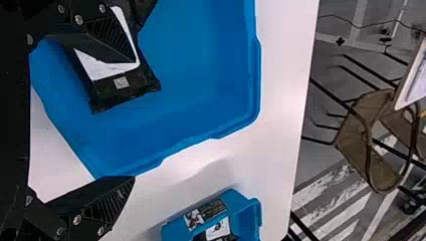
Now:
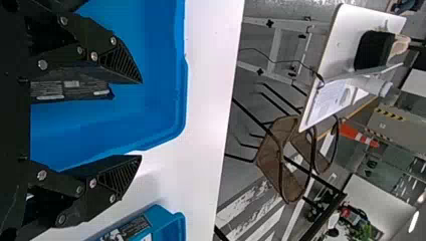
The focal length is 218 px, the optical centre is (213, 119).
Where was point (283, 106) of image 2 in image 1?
[371, 80]
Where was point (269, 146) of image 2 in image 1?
[352, 126]
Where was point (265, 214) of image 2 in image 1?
[346, 200]
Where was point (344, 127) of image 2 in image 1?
out of view
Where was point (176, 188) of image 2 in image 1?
[250, 173]
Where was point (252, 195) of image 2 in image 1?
[330, 179]
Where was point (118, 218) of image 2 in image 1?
[196, 200]
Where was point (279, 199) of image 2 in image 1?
[364, 185]
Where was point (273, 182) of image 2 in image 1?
[358, 167]
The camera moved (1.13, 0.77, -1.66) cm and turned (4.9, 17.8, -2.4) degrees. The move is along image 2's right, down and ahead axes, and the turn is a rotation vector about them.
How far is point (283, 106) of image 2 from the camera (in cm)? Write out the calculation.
Match in image 1: (371, 80)
Lens distortion: small
Without the rotation = (371, 80) rotated by (-4.9, -17.8, 2.4) degrees = (284, 108)
Parallax in y = 108 - 106 = 2 px, too small to triangulate
Depth by eye ≈ 242.0 cm
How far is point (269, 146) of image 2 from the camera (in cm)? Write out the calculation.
Match in image 1: (352, 126)
Lens distortion: small
Without the rotation = (352, 126) rotated by (-4.9, -17.8, 2.4) degrees = (270, 147)
Parallax in x = 270 - 269 = 1 px, too small to triangulate
Depth by eye ≈ 167.4 cm
